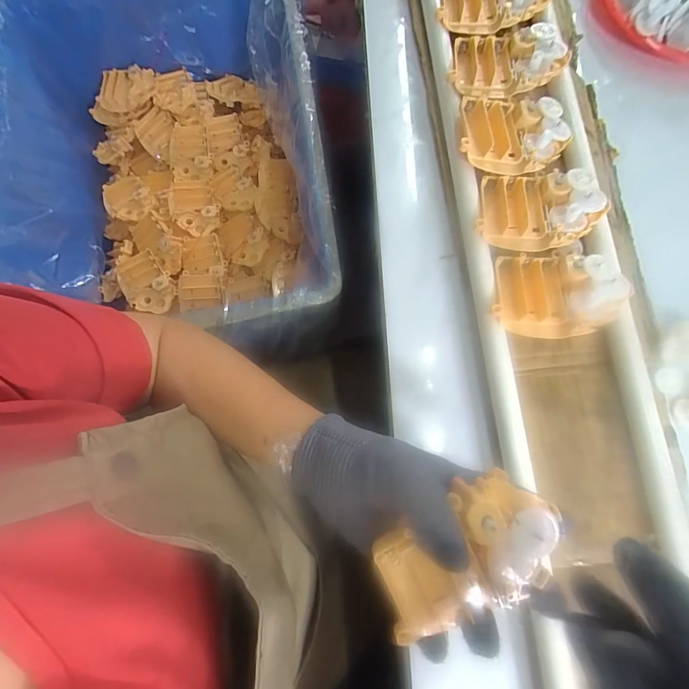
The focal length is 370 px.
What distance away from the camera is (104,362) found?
0.773ft

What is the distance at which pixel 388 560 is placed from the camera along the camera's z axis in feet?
0.620

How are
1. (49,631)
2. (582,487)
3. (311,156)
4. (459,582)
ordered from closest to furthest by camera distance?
(49,631), (459,582), (582,487), (311,156)

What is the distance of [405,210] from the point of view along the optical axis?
1.139 feet

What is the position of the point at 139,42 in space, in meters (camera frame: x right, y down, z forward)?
(-0.334, -0.492, 0.594)

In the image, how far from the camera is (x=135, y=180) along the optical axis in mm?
612

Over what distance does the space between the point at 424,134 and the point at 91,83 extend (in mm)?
621

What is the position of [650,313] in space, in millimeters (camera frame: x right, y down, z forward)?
(269, -27, 321)

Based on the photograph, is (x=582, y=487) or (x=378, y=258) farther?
(x=378, y=258)

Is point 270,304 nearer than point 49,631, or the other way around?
point 49,631

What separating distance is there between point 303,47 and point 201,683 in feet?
2.001

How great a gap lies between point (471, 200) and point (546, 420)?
19.7 centimetres

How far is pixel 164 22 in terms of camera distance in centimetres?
57.4

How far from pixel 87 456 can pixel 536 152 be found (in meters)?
0.386

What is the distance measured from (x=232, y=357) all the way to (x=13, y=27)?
0.635 m

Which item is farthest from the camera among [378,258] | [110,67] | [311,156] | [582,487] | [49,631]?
[110,67]

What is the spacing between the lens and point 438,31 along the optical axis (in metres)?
0.356

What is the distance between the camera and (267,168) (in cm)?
63.0

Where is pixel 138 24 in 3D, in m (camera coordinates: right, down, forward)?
(-0.324, -0.502, 0.573)

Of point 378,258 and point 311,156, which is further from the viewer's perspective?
point 311,156

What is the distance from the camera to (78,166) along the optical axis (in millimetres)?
592

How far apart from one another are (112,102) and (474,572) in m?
0.812

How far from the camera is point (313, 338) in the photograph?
0.615 m
